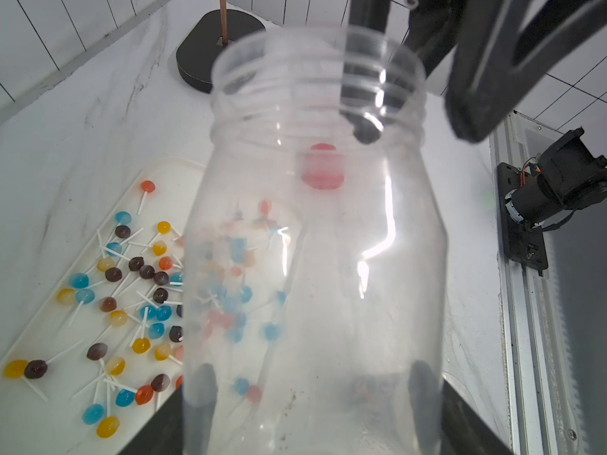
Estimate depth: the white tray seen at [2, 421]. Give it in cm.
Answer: Roughly 21.8 cm.
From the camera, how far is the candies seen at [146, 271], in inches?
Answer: Roughly 11.0 in.
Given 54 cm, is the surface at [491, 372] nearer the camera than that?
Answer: Yes.
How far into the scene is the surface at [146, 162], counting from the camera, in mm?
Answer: Roughly 346 mm.
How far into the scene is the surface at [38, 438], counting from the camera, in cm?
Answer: Roughly 21.8 cm.
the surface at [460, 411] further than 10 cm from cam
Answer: No.
